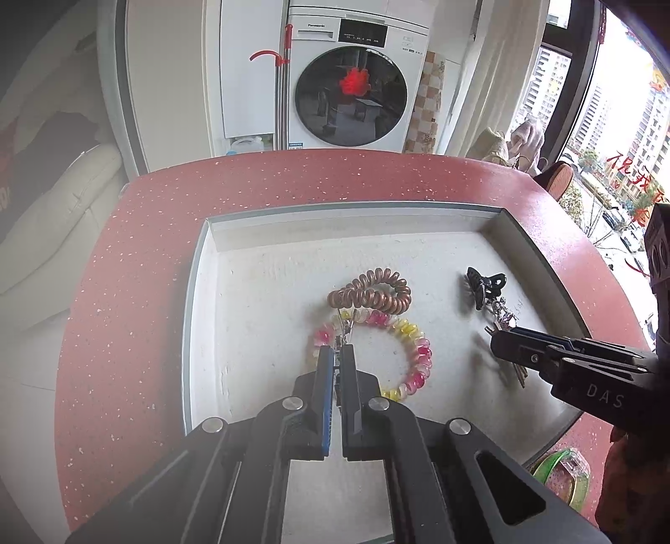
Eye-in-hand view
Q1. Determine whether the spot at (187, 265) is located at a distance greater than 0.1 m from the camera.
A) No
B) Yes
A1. B

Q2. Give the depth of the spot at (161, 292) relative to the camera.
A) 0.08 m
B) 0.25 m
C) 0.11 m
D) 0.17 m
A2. D

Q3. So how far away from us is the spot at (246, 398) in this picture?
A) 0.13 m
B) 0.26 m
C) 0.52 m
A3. A

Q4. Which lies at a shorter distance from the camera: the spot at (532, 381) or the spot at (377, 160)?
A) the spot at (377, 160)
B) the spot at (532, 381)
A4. B

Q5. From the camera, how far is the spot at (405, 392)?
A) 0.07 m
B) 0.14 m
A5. B

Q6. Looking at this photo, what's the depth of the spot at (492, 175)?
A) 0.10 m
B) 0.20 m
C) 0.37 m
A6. C

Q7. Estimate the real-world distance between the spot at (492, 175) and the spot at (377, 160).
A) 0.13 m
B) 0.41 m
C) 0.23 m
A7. C

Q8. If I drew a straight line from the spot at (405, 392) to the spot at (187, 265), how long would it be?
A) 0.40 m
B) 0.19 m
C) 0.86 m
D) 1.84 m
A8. B

